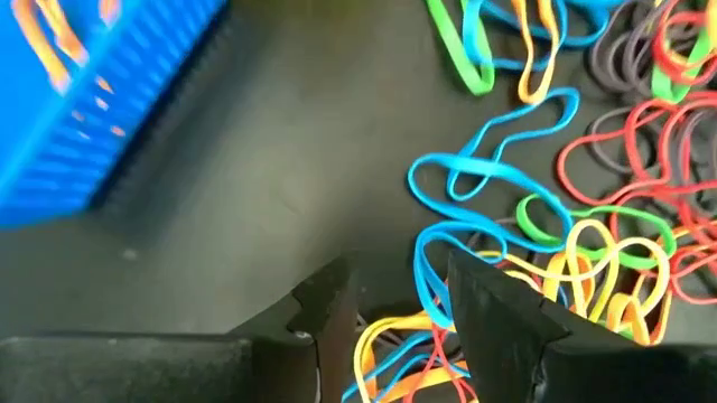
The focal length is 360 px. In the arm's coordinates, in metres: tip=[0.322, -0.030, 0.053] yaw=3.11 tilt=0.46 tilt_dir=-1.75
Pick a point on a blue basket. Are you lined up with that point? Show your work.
Blue basket: pixel (68, 130)
Going straight down, the gripper lands at: (374, 260)
Error right in the image ~ -0.108 m
Error up in the image ~ 0.046 m
Image right, in the arm's axes = (cos(yaw), sin(yaw)) = (cos(3.11), sin(3.11)) = (-1.000, 0.032)
Image up, in the arm's axes = (-sin(yaw), cos(yaw)) = (-0.032, -1.000)
Move = error right * image right + error up * image up = -0.108 * (-1.000, 0.032) + 0.046 * (-0.032, -1.000) = (0.107, -0.049) m
Goal = tip + move = (0.322, -0.030) + (0.107, -0.049) = (0.429, -0.079) m
Distance to move = sqrt(0.107**2 + (-0.049)**2) = 0.118 m
Lined up (within 0.02 m)? 0.118 >= 0.02, so no
